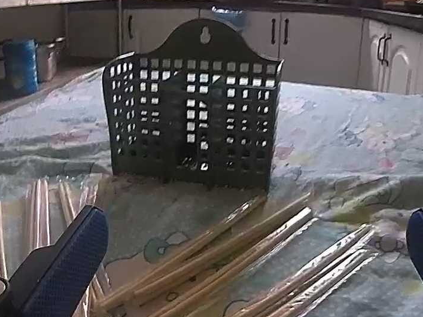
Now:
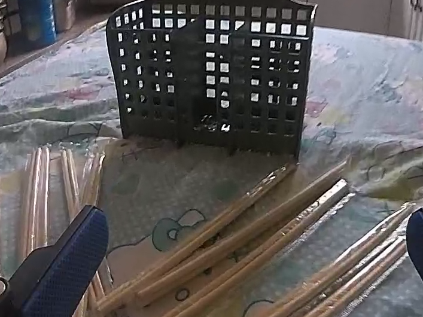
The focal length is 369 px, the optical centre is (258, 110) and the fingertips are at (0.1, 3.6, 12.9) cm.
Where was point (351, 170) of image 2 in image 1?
[315, 200]
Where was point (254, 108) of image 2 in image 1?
[229, 149]
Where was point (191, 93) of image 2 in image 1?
[174, 138]
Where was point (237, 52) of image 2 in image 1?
[215, 101]
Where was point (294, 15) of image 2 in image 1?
[264, 69]
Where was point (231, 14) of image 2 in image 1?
[210, 68]
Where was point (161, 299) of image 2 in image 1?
[153, 300]
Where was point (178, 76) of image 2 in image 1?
[164, 121]
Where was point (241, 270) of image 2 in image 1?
[221, 277]
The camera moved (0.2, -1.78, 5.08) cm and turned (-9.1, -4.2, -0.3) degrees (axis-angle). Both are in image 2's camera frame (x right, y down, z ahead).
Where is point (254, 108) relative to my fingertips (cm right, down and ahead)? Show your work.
In image 1: (229, 149)
Lens distortion: small
Without the rotation = (229, 149) rotated by (9.1, 4.2, 0.3) degrees = (256, 90)
Shift in y = 90 - 108 = -18 px
Pixels from centre = 90 - 110 = -20 px
Depth = (focal length × move down - pixels from centre × move ahead) / shift = (369 × (-1.78) - (-20) × 5.08) / (-18) = (-656.82 - (-101.6)) / (-18) = -555.22 / (-18) = 30.8 cm
Right of the camera = (x - centre x) × depth / focal length = (254 - 258) × 30.8 / 369 = -0.3 cm
Down from the camera = (y - centre y) × depth / focal length = (108 - 110) × 30.8 / 369 = -0.2 cm
Offset = (right, down, depth) - fingertips = (-0.3, -0.2, 30.8) - (0.1, 3.6, 12.9) = (-0.4, -3.8, 17.9) cm
Between the fingers? no
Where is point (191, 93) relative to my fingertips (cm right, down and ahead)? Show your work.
In image 1: (174, 138)
Lens distortion: too large to triangulate
Estimated depth ≈ 31.3 cm
Right of the camera = (x - centre x) × depth / focal length = (191 - 258) × 31.3 / 369 = -5.7 cm
Down from the camera = (y - centre y) × depth / focal length = (93 - 110) × 31.3 / 369 = -1.4 cm
Offset = (right, down, depth) - fingertips = (-5.7, -1.4, 31.3) - (0.1, 3.6, 12.9) = (-5.8, -5.0, 18.4) cm
Between the fingers? no
